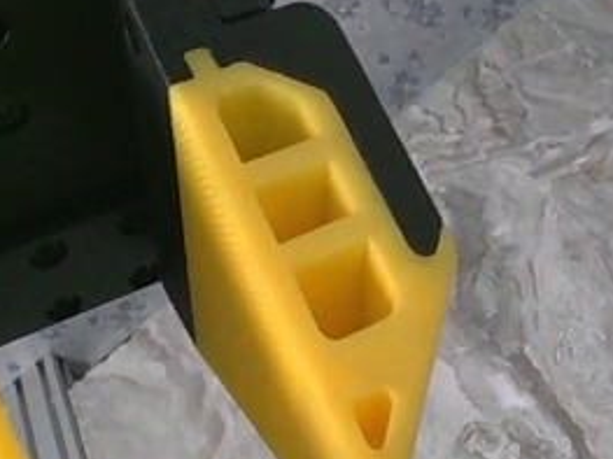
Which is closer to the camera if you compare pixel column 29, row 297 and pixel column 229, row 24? pixel column 229, row 24
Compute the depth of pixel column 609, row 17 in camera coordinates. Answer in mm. 755
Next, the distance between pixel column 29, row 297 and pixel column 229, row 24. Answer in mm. 63
